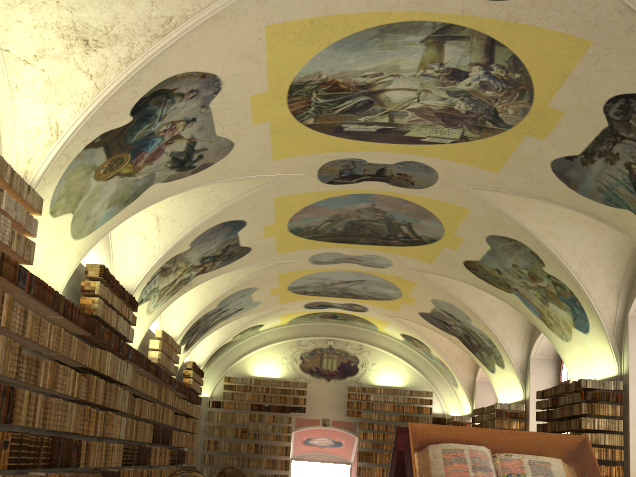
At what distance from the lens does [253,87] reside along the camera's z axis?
1348 cm

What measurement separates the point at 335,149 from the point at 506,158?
3.10 m

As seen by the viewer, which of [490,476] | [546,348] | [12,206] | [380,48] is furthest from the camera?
[546,348]

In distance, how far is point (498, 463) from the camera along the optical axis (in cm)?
598

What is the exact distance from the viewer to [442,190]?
1872 centimetres

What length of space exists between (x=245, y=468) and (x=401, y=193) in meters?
19.9

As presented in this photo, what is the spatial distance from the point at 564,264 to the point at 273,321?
18.0m

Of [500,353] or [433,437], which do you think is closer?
[433,437]

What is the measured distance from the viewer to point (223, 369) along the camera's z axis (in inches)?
1442

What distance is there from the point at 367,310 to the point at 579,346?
12745mm

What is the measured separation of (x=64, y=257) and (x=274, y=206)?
6445 millimetres

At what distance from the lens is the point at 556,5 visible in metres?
11.3

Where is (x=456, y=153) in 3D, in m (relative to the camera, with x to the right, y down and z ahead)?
(2.52, -1.55, 16.60)

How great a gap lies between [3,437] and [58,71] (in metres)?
4.70

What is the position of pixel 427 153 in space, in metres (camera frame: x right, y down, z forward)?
(2.03, -1.58, 16.87)

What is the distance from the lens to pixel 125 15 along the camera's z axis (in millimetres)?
10812

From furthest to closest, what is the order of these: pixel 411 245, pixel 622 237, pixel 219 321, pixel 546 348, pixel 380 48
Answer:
pixel 219 321
pixel 546 348
pixel 411 245
pixel 622 237
pixel 380 48

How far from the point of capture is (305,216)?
69.5 ft

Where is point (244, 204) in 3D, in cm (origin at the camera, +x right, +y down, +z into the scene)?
(-159, -73, 1908)

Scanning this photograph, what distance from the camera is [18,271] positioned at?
10855mm

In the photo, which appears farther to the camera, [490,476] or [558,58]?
[558,58]

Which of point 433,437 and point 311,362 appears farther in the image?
point 311,362

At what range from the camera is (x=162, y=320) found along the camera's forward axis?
88.8 ft
